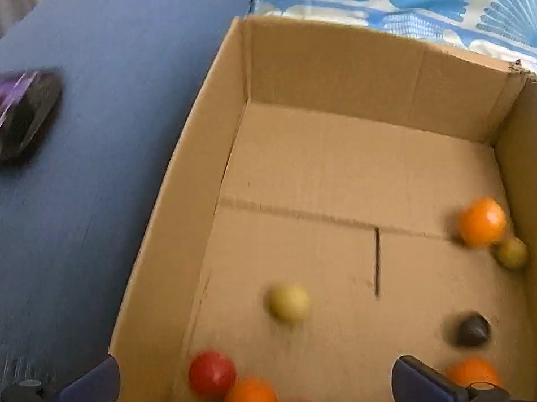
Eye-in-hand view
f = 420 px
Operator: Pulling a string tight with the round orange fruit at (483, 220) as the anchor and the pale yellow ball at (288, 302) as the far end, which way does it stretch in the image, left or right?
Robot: left
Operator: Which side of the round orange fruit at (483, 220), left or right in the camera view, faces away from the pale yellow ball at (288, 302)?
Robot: right
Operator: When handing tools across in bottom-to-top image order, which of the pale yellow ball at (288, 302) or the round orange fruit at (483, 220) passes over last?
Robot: the round orange fruit
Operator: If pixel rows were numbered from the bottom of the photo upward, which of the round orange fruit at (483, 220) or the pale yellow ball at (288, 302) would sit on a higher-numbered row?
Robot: the round orange fruit
